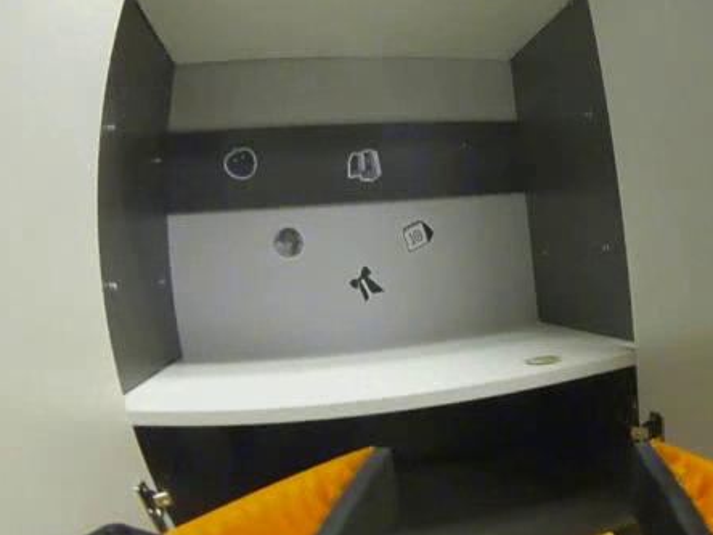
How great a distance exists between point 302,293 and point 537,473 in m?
0.40

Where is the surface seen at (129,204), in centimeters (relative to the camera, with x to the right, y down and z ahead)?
(-24.5, -6.5, 50.7)

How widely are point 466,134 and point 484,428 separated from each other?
18.66 inches

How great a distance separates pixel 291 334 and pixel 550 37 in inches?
21.82

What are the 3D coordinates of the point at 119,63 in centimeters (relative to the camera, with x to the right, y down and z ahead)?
(-25.3, -21.2, 44.1)

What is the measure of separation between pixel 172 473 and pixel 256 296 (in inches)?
11.47

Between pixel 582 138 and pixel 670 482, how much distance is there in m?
0.50

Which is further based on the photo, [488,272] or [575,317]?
[488,272]

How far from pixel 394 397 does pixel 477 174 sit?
0.42m

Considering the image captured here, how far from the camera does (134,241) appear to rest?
52.3 cm

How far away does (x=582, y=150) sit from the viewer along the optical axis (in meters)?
0.52

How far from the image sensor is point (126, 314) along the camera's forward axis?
0.48 m

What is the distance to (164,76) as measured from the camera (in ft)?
2.05

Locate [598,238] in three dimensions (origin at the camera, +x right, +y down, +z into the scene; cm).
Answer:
(25.7, -3.2, 50.5)

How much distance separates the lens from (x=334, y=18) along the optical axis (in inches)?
22.01

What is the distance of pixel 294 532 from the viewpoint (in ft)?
0.36

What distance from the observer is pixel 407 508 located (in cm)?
55.1

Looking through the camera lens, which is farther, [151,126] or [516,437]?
[516,437]

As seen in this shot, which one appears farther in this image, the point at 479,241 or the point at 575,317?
the point at 479,241

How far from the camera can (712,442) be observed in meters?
0.33

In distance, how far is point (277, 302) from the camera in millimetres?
683
